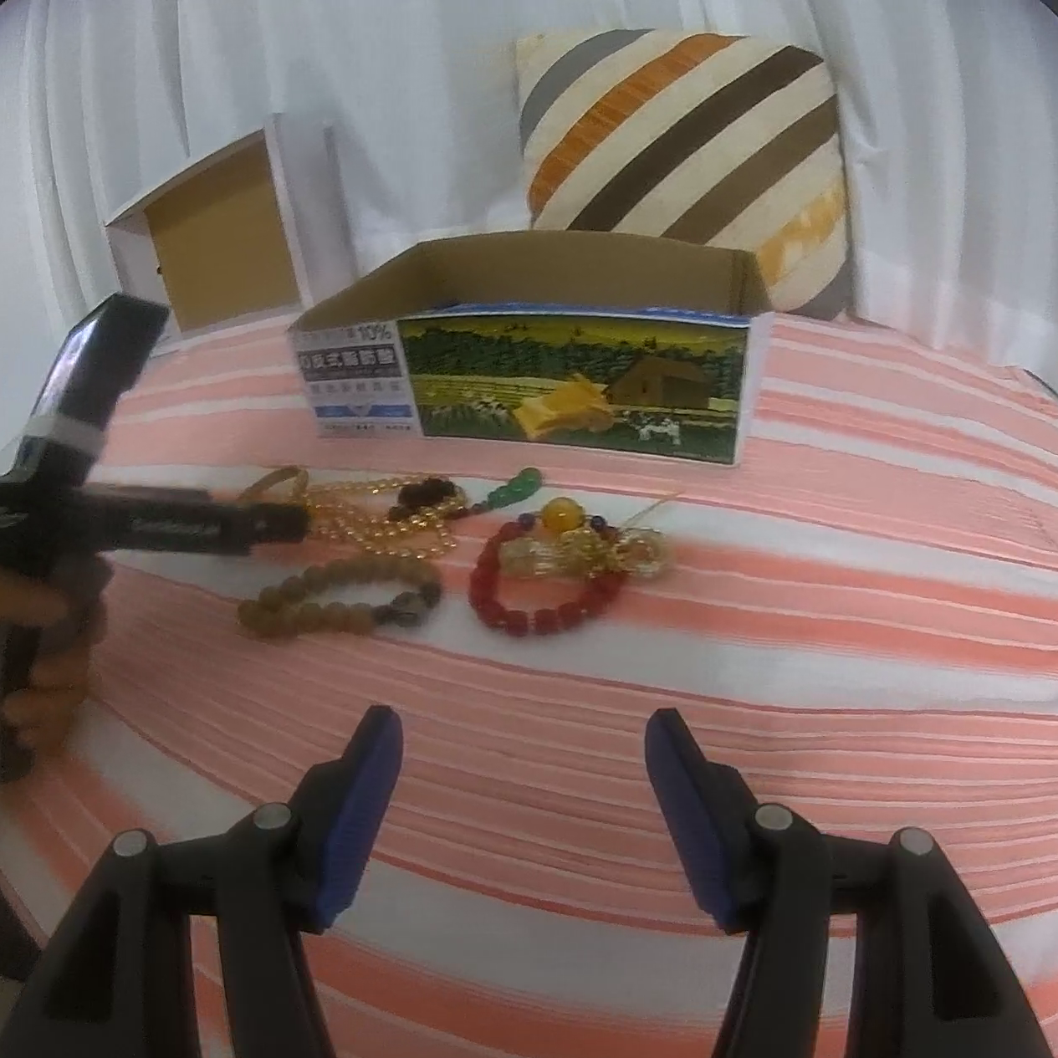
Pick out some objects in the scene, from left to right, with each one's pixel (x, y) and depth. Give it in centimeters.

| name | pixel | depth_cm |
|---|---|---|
| brown bead bracelet | [283, 610] | 20.6 |
| white open box | [304, 174] | 47.3 |
| green pendant | [523, 485] | 25.3 |
| red bead bracelet | [601, 589] | 19.8 |
| printed cardboard box | [628, 343] | 22.5 |

